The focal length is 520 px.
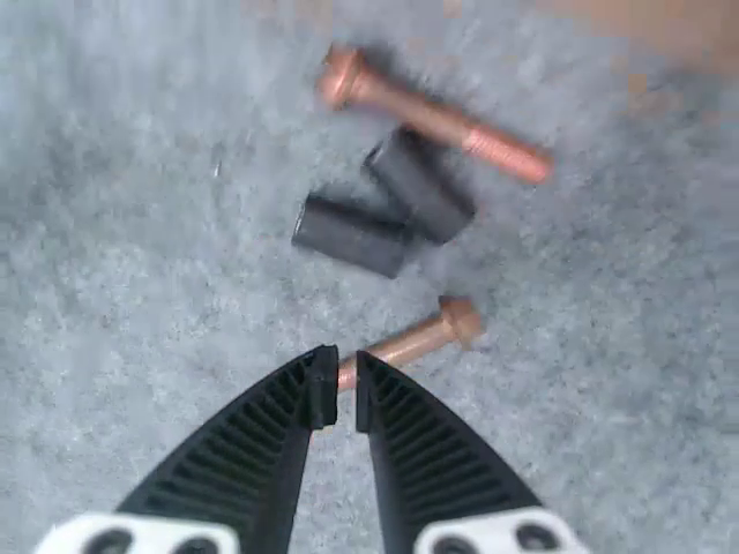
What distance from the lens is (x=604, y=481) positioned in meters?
0.208

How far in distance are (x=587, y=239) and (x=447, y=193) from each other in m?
0.056

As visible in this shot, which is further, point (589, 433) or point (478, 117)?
point (589, 433)

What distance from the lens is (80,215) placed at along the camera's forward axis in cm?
16.5

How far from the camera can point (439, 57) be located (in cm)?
15.6

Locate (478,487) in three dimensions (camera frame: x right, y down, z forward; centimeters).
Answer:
(1.6, 3.5, 8.8)

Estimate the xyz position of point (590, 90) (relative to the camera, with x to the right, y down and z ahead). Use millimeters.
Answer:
(65, -58, 161)

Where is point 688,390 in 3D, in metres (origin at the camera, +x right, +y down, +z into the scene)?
(0.115, 0.042, 0.195)

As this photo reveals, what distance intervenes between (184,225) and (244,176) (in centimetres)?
2.6

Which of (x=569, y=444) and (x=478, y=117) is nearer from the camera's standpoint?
(x=478, y=117)

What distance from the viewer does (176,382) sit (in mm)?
185

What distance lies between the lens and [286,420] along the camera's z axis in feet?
0.338

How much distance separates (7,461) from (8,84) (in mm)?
135

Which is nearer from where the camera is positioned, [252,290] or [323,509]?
[252,290]

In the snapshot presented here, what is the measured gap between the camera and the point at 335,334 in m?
0.182

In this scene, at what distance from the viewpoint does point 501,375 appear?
0.624 feet

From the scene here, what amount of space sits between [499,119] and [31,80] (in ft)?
0.459

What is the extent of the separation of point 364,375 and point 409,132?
0.074 metres

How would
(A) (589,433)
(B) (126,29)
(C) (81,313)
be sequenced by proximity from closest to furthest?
1. (B) (126,29)
2. (C) (81,313)
3. (A) (589,433)

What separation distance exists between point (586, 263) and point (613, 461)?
0.084 m

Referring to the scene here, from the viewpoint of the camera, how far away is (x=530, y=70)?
159 millimetres

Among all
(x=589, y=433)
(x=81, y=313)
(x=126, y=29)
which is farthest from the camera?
(x=589, y=433)

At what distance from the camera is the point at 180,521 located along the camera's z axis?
0.078m
